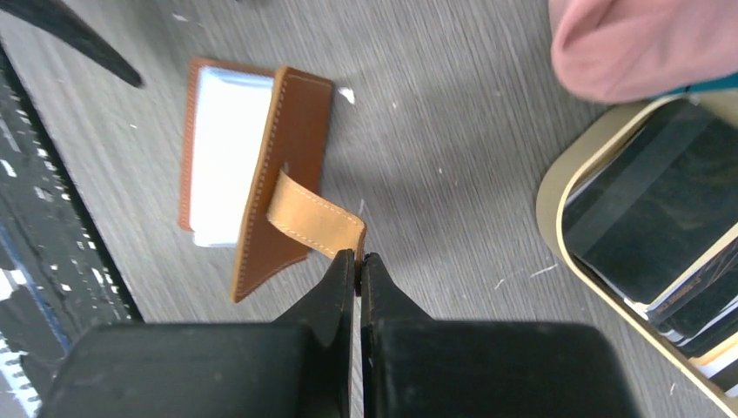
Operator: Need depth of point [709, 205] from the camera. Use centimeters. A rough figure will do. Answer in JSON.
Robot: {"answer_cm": 17}
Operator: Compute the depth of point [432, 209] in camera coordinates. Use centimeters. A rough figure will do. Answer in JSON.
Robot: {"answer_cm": 22}
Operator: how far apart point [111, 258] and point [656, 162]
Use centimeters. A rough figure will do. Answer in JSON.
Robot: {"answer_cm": 33}
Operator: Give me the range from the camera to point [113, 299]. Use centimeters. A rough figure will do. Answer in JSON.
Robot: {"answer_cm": 26}
